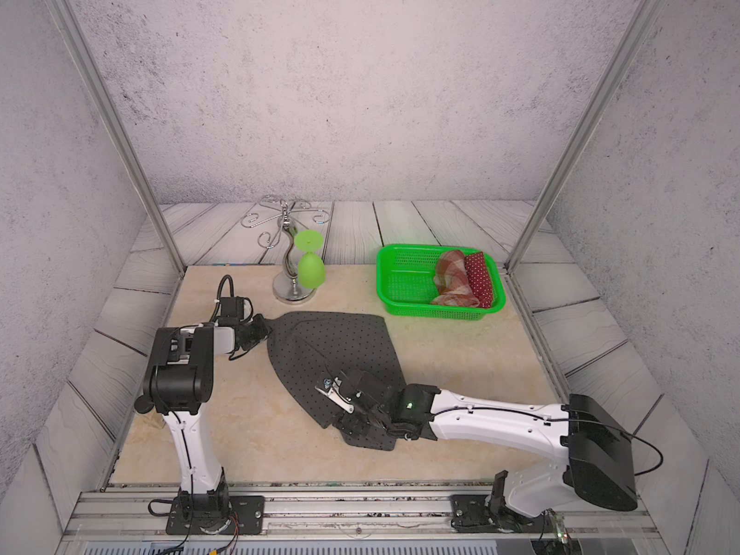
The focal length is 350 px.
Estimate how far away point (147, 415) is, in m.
0.812
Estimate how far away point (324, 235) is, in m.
1.178
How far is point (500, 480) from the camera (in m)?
0.672
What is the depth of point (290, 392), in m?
0.926
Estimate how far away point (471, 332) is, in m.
1.059
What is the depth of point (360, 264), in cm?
126.5
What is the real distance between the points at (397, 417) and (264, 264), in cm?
83.6
